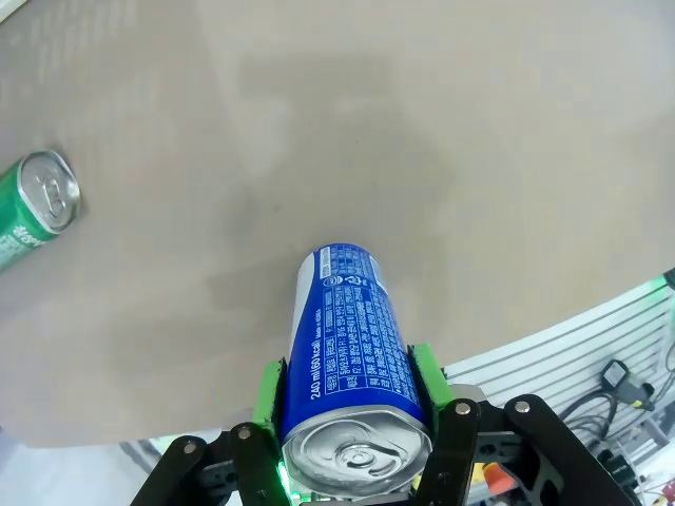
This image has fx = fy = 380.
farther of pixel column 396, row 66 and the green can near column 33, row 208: pixel column 396, row 66
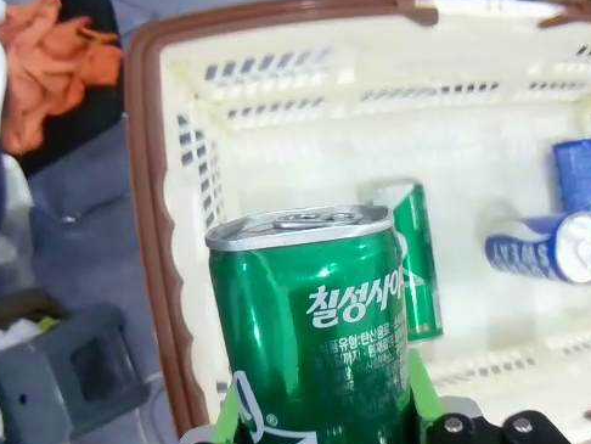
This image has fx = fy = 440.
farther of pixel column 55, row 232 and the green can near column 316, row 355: pixel column 55, row 232
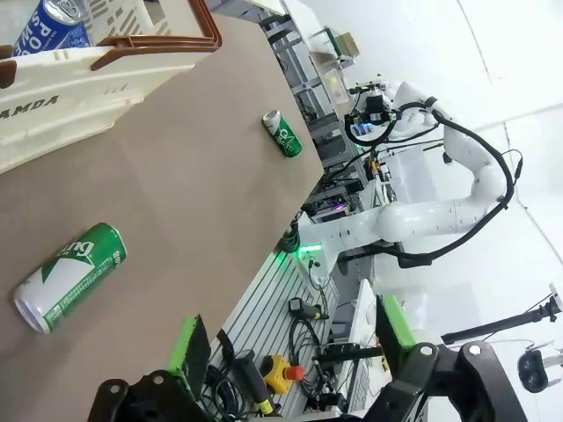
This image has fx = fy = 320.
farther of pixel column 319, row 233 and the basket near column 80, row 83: pixel column 319, row 233
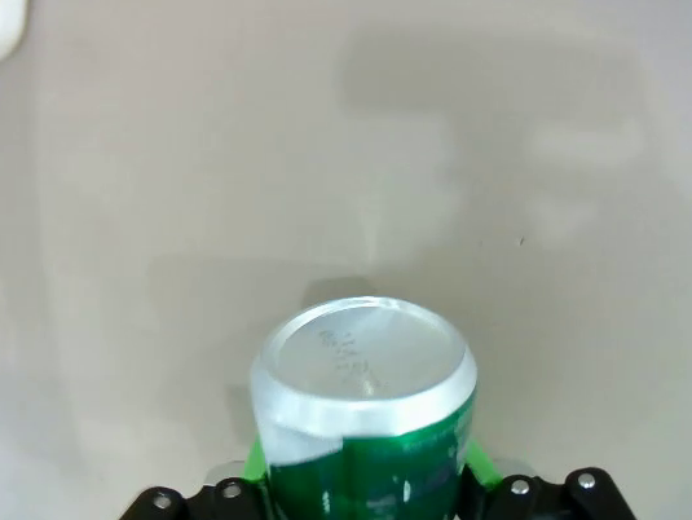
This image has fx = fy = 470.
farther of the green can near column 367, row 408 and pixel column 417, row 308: pixel column 417, row 308
